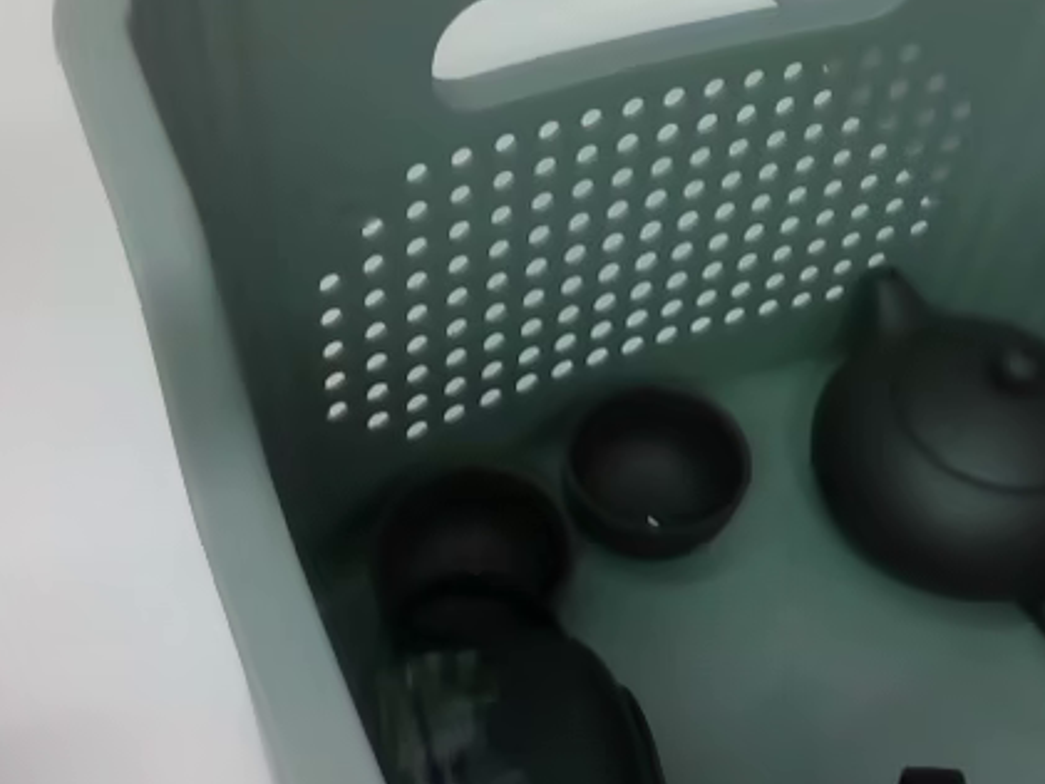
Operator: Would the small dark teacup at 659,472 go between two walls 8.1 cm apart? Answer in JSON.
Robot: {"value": true}
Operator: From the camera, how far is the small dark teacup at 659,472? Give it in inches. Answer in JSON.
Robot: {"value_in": 15.5}
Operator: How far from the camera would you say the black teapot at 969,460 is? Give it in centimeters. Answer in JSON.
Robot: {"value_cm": 36.8}
